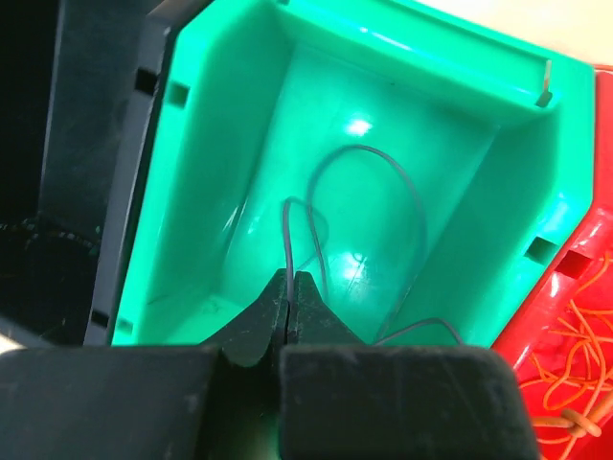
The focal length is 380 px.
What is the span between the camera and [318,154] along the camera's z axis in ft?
0.601

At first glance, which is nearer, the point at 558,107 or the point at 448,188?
the point at 558,107

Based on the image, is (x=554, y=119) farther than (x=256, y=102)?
No

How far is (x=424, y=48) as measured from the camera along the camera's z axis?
0.406ft

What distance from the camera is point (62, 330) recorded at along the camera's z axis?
0.162 metres

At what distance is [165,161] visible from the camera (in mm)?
118

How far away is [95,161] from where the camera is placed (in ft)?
0.685

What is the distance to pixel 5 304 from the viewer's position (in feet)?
0.538

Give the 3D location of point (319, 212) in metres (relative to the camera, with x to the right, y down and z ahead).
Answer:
(0.005, -0.012, 0.192)

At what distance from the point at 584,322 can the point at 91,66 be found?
0.276m

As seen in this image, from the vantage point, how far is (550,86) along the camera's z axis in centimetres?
11.8

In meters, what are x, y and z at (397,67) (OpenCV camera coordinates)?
(0.032, -0.061, 0.136)

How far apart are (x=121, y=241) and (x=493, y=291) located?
121 millimetres

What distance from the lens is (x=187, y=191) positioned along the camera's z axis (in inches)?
5.14

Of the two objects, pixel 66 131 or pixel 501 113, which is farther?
pixel 66 131

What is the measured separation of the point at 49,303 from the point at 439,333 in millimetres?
172

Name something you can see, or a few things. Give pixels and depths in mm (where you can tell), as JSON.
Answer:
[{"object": "green bin", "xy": [205, 172], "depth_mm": 137}, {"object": "thin dark cable", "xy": [406, 178]}]

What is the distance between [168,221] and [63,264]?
11.3 centimetres
